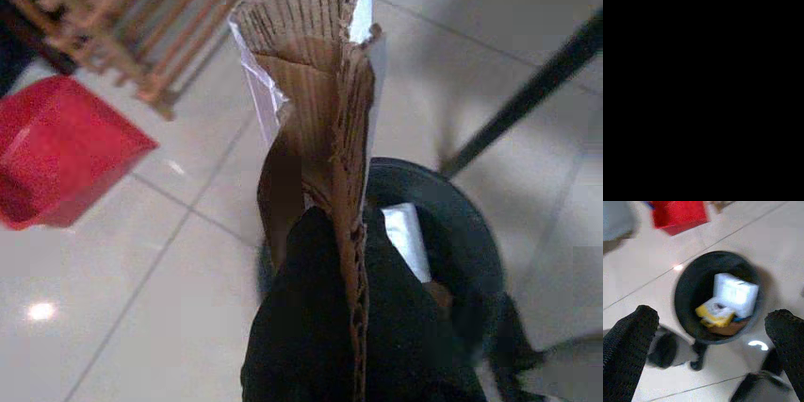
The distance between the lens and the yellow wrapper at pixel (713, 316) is 563 mm.
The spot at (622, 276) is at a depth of 963 mm.
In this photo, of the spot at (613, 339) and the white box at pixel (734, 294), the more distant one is the white box at pixel (734, 294).
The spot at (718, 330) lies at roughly 560 mm from the camera.
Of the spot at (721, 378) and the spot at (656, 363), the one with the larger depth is the spot at (721, 378).
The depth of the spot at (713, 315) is 563 mm.
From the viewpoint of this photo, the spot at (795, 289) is 580 mm away.
